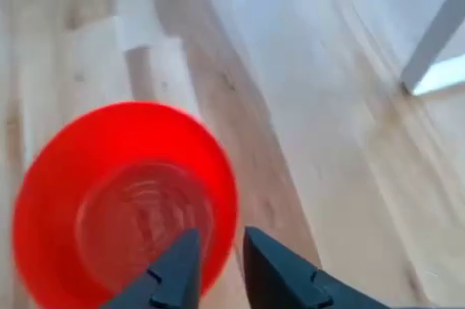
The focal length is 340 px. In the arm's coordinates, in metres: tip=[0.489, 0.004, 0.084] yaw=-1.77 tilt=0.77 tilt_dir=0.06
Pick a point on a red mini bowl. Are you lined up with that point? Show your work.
Red mini bowl: pixel (129, 173)
Going straight down, the gripper lands at: (249, 276)
Offset right in the picture ≈ -0.069 m
Offset up in the picture ≈ 0.062 m
Picture right, in the arm's axes = (cos(yaw), sin(yaw)) = (cos(-1.77), sin(-1.77)) = (-0.198, -0.980)
Picture up, in the arm's axes = (-sin(yaw), cos(yaw)) = (0.980, -0.198)
Move = offset right × picture right + offset up × picture up = -0.069 × (-0.198, -0.980) + 0.062 × (0.980, -0.198) = (0.074, 0.055) m
Target = tip + move = (0.489, 0.004) + (0.074, 0.055) = (0.563, 0.059) m
Distance to move = √(0.074² + 0.055²) = 0.092 m
Lined up (within 0.02 m)? 0.092 ≥ 0.02, so no
